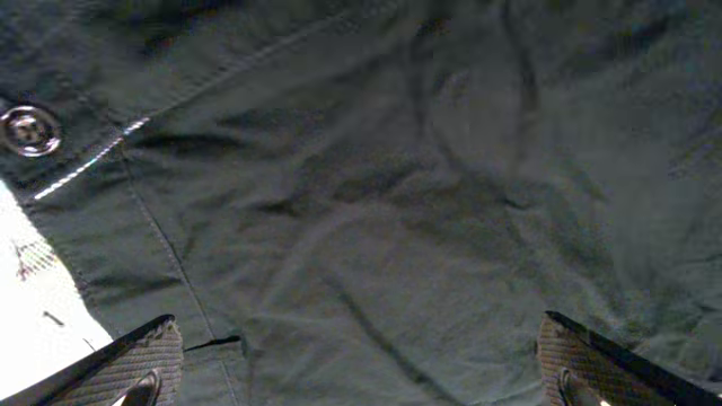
If the gripper swept sideways toward the metal snap button @ (28, 124), which of its sides, right or left, would the gripper reach first, as seen from the camera?
Options: left | right
Answer: right
If this image is rotated 90 degrees clockwise, would the metal snap button @ (28, 124) end up below or above the gripper?
Options: below | above
Answer: above
